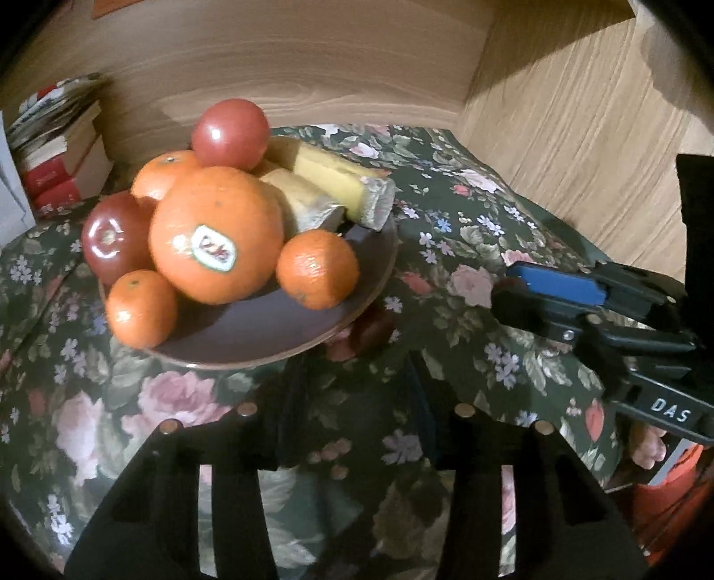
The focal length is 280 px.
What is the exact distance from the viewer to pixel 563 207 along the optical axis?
268mm

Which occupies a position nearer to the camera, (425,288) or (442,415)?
(442,415)

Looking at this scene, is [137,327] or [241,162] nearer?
[137,327]

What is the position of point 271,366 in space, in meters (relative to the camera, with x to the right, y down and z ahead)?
(-0.041, 0.036, 0.122)

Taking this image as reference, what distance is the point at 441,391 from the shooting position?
89 mm

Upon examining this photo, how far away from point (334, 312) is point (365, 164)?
0.195 metres

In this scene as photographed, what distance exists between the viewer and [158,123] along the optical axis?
20.5 cm

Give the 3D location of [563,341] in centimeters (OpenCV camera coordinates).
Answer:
(8.4, 2.1, 8.7)

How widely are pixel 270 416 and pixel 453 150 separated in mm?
410

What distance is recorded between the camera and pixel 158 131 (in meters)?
0.212

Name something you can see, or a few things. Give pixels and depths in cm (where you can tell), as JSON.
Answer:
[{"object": "pinkish-red tomato", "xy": [231, 133], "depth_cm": 11.1}, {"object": "dark red apple", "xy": [114, 239]}, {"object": "oval sticker", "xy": [217, 234], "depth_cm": 9.5}]

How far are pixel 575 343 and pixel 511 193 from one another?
289mm

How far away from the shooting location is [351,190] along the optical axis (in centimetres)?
14.7

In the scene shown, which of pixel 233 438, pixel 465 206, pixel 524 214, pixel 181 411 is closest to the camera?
pixel 233 438

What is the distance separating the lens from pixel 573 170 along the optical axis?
0.236 meters

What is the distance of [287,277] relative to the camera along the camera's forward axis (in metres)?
0.115

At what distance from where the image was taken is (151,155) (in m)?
0.228

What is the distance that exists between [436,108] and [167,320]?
0.438 meters
